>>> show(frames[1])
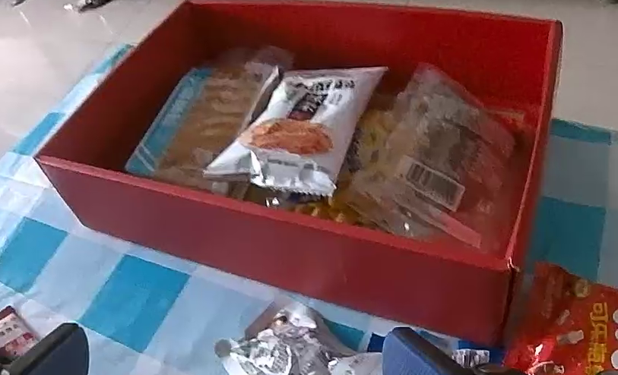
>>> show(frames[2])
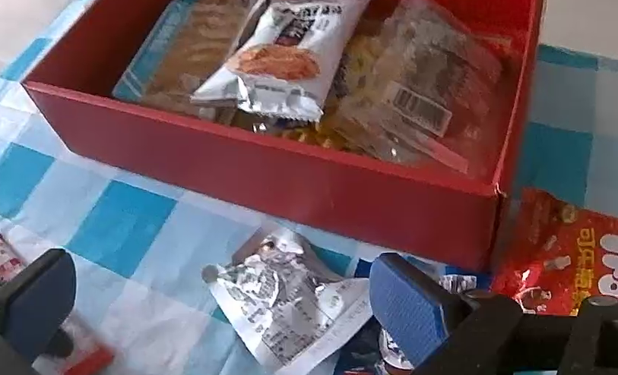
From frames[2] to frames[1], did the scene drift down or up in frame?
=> down
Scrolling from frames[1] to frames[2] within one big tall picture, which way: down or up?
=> down
